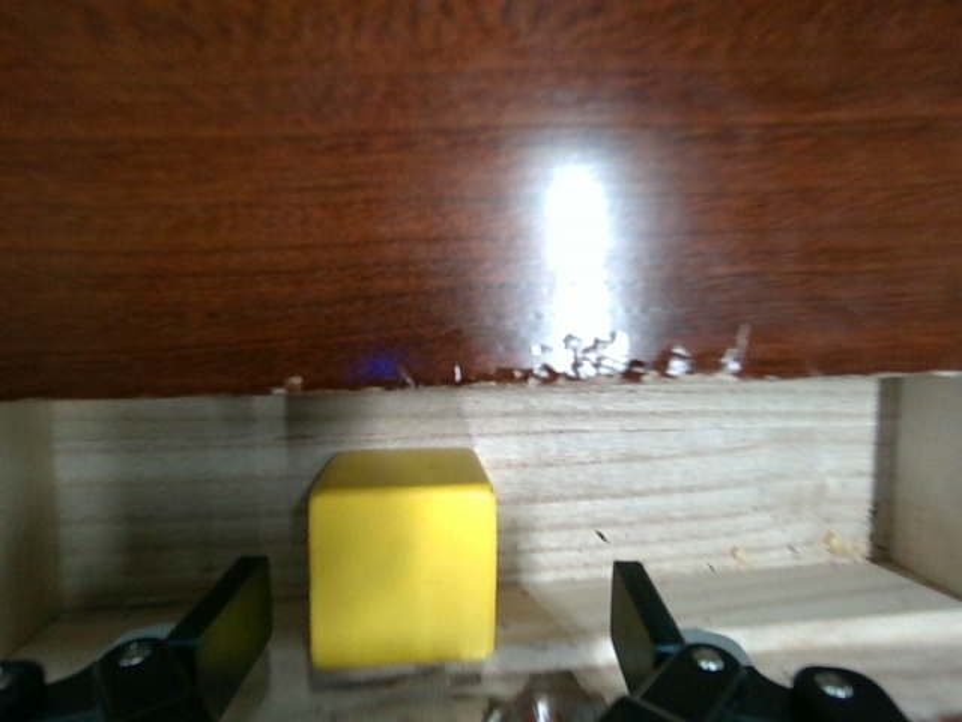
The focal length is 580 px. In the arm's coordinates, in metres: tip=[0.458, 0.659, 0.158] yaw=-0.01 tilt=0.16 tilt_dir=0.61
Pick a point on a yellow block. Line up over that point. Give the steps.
Yellow block: at (402, 519)
Where the gripper would land: (446, 575)
Error right in the picture ~ -0.012 m
Error up in the picture ~ 0.017 m
Picture right, in the arm's axes = (cos(yaw), sin(yaw)) = (cos(-0.01), sin(-0.01)) = (1.000, -0.010)
Picture up, in the arm's axes = (-sin(yaw), cos(yaw)) = (0.010, 1.000)
Move = error right * picture right + error up * picture up = -0.012 * (1.000, -0.010) + 0.017 * (0.010, 1.000) = (-0.012, 0.017) m
Goal = tip + move = (0.458, 0.659) + (-0.012, 0.017) = (0.446, 0.676) m
Length of the move = sqrt((-0.012)**2 + 0.017**2) = 0.021 m
Lined up to begin with (within 0.02 m)? 0.021 >= 0.02, so no
